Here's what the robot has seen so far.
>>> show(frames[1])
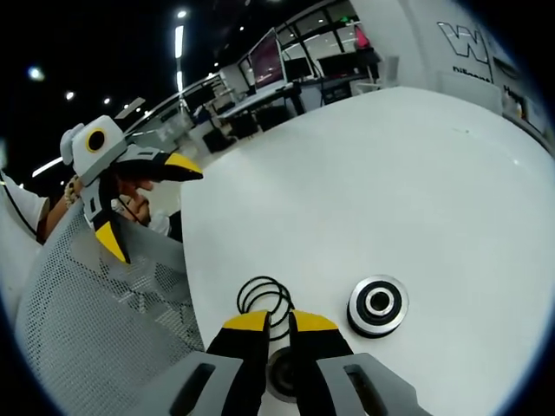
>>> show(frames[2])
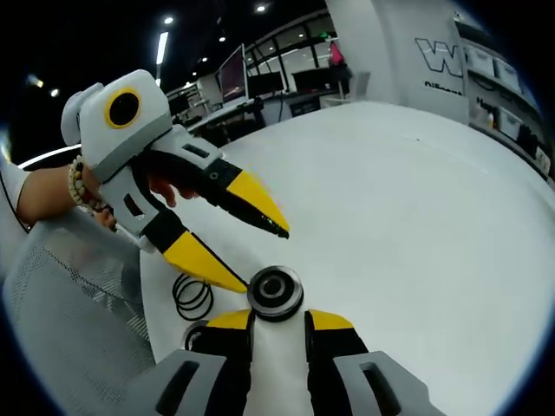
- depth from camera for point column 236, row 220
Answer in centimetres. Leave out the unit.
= 23.0
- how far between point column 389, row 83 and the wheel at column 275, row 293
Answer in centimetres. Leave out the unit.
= 210.1
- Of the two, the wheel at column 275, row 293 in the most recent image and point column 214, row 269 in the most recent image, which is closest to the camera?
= point column 214, row 269 in the most recent image
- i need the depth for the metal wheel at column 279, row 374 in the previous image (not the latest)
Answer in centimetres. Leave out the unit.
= 8.5
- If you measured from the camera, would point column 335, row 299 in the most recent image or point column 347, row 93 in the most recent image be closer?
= point column 335, row 299 in the most recent image
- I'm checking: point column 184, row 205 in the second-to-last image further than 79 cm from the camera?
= no
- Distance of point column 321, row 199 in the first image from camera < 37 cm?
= yes
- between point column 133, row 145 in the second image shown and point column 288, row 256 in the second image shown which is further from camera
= point column 288, row 256 in the second image shown
